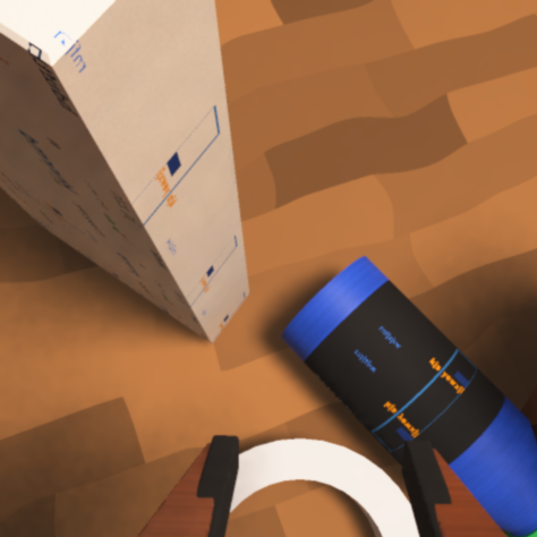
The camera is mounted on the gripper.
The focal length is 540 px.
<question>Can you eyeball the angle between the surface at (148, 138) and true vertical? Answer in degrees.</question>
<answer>About 0°</answer>
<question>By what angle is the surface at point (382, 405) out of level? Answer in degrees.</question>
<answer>About 44°</answer>
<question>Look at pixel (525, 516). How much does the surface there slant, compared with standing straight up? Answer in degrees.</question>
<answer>About 54°</answer>
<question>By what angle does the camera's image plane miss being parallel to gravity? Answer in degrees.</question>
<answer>About 72°</answer>
